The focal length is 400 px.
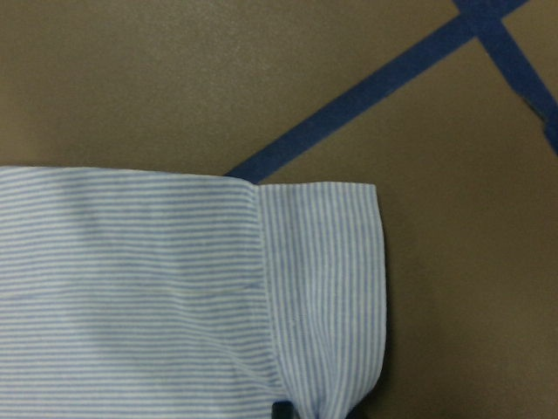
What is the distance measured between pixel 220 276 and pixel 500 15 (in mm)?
143

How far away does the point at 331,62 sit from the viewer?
155 millimetres

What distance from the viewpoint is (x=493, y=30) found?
0.485 ft

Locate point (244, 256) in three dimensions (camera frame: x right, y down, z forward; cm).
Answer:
(-1.4, 1.9, 15.8)

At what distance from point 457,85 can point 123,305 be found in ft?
0.511

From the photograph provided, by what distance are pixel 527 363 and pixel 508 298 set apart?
0.083 ft

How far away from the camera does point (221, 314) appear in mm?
158

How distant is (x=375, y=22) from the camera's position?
0.501ft

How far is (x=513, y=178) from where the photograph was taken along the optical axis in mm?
149

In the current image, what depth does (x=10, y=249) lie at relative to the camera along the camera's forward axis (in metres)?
0.168

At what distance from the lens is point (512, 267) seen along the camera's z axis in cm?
15.0

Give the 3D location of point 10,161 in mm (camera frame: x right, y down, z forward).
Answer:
(-115, -20, 171)

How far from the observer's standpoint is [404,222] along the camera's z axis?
0.153 meters

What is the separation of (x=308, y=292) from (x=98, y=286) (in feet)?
0.278

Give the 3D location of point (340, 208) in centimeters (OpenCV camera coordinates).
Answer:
(2.3, 0.0, 15.3)

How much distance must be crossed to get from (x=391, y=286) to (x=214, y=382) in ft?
0.259

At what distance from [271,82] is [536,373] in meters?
0.149

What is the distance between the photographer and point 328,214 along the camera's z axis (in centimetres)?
15.3
